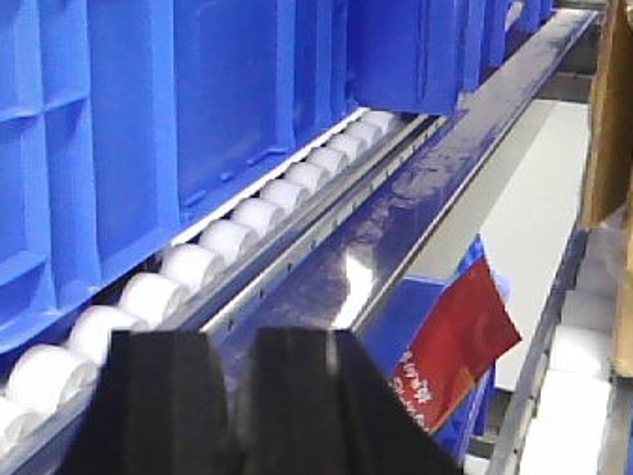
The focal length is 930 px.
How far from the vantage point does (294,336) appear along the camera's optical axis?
10.9cm

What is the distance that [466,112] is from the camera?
23.19 inches

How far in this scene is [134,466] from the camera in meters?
0.08

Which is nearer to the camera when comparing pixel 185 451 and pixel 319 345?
pixel 185 451

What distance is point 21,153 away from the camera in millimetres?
317

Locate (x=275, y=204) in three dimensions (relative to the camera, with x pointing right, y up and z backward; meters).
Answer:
(-0.021, 0.018, -0.502)

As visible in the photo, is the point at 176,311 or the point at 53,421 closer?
the point at 53,421

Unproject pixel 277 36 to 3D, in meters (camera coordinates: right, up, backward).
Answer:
(-0.021, 0.113, -0.513)

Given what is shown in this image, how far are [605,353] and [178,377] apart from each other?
301 mm

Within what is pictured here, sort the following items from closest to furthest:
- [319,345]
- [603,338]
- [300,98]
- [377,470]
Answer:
1. [377,470]
2. [319,345]
3. [603,338]
4. [300,98]

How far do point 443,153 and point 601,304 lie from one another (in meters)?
0.14

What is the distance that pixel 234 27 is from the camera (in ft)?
1.50

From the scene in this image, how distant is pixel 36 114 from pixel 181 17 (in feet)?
0.37

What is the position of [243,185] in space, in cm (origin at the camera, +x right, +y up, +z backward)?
(-3.7, 2.7, -48.5)

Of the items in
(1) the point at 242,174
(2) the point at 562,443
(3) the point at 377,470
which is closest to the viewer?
(3) the point at 377,470

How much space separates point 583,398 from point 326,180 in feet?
0.83

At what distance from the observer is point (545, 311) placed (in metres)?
0.42

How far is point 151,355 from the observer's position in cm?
10.2

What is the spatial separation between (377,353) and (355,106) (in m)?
0.33

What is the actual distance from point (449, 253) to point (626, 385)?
0.12 meters

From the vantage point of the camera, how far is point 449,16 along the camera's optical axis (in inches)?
25.63

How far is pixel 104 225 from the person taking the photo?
0.37m
